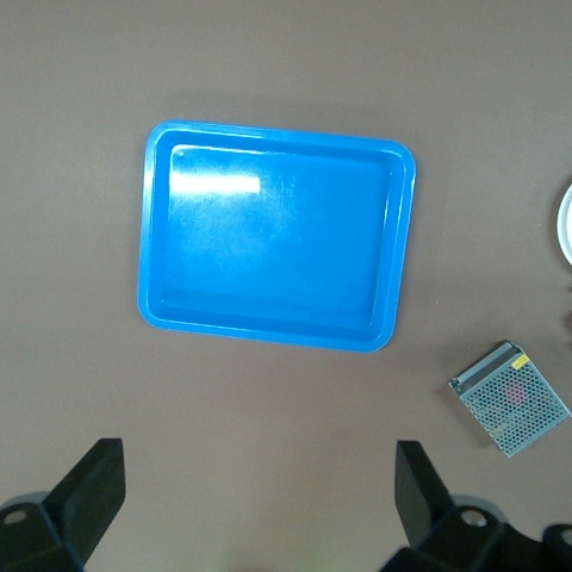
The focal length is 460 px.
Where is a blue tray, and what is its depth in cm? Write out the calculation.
Position in the image: (275, 229)
Edge pixels: (141, 220), (404, 249)
Apparent size = sqrt((404 - 141)^2 + (249 - 220)^2) = 265 px
Physical size: about 33.3 cm
Distance = focal length * physical size / apparent size = 460 * 33.3 / 265 = 57.8 cm
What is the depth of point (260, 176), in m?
0.595
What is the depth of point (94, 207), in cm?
61.2
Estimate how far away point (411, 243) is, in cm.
60.1
